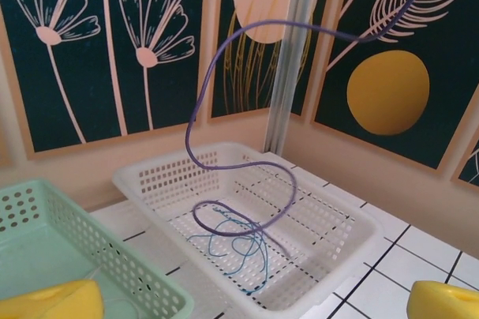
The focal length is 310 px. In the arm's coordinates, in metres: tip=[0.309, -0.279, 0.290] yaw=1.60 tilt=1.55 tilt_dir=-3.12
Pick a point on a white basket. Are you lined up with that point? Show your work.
White basket: at (319, 255)
Where the gripper would land if it went straight down: below the image
Gap right in the image: about 0.150 m
Gap up in the image: about 0.334 m
Image right, in the arm's axes = (cos(yaw), sin(yaw)) = (cos(1.60), sin(1.60)) = (-0.029, 1.000)
Image up, in the arm's axes = (-sin(yaw), cos(yaw)) = (-1.000, -0.029)
Move = gap right * image right + gap up * image up = 0.150 * (-0.029, 1.000) + 0.334 * (-1.000, -0.029) = (-0.338, 0.140) m
Goal = tip + move = (0.309, -0.279) + (-0.338, 0.140) = (-0.029, -0.139) m
Distance to move = sqrt((-0.338)^2 + 0.140^2) = 0.366 m
Lined up (within 0.02 m)? 0.366 >= 0.02, so no
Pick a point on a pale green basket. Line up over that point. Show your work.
Pale green basket: at (118, 259)
Where the gripper would land if it went straight down: below the image
Gap right in the image: about -0.138 m
Gap up in the image: about 0.231 m
Image right, in the arm's axes = (cos(yaw), sin(yaw)) = (cos(1.60), sin(1.60)) = (-0.029, 1.000)
Image up, in the arm's axes = (-sin(yaw), cos(yaw)) = (-1.000, -0.029)
Move = gap right * image right + gap up * image up = -0.138 * (-0.029, 1.000) + 0.231 * (-1.000, -0.029) = (-0.227, -0.145) m
Goal = tip + move = (0.309, -0.279) + (-0.227, -0.145) = (0.082, -0.424) m
Distance to move = sqrt((-0.227)^2 + (-0.145)^2) = 0.269 m
Lined up already (within 0.02 m)? 0.269 >= 0.02, so no
